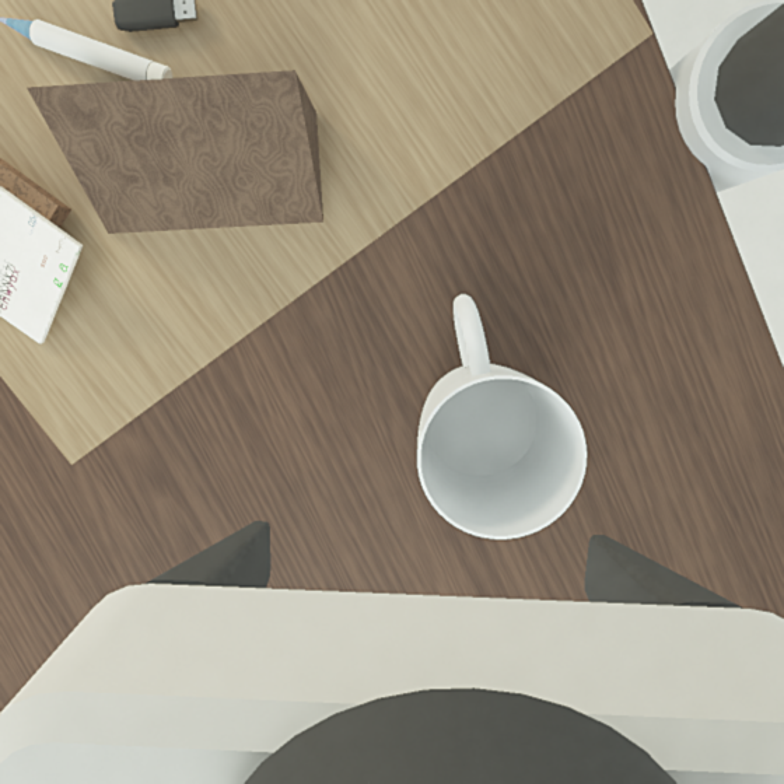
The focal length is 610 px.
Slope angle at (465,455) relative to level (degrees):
0
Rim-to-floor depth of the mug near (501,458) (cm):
9.2
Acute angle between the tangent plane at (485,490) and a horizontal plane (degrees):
87
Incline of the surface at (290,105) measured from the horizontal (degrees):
46
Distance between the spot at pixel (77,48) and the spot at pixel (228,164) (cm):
11.5
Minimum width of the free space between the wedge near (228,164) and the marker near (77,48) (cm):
1.5
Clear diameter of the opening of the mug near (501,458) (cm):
7.9
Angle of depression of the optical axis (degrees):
81
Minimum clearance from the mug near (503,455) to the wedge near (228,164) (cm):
10.0
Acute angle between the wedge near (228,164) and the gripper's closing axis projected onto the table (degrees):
5
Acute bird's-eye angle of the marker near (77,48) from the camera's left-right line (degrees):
19
